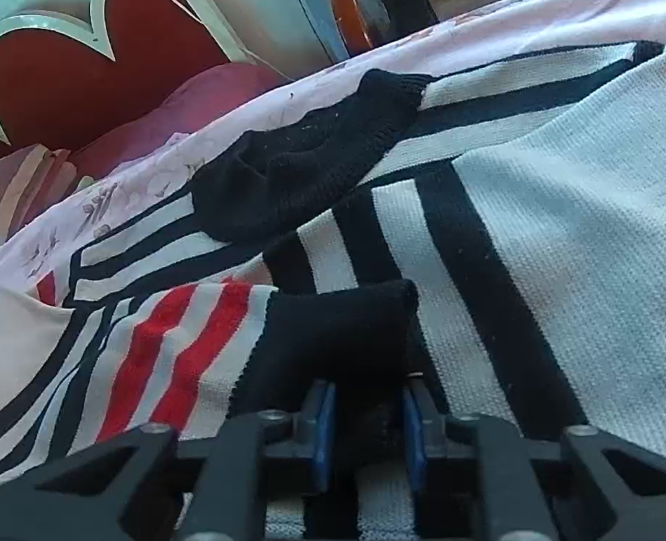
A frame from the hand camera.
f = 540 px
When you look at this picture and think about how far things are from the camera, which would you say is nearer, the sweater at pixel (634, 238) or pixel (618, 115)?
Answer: The sweater at pixel (634, 238), it seems.
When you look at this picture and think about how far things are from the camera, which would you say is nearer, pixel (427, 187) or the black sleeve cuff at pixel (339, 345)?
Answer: The black sleeve cuff at pixel (339, 345), it seems.
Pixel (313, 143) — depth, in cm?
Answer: Its depth is about 30.3cm.
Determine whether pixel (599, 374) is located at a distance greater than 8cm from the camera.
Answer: Yep
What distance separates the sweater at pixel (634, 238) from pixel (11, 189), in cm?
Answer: Roughly 175.4cm in a straight line.
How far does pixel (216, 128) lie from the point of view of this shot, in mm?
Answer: It's roughly 396mm from the lens.
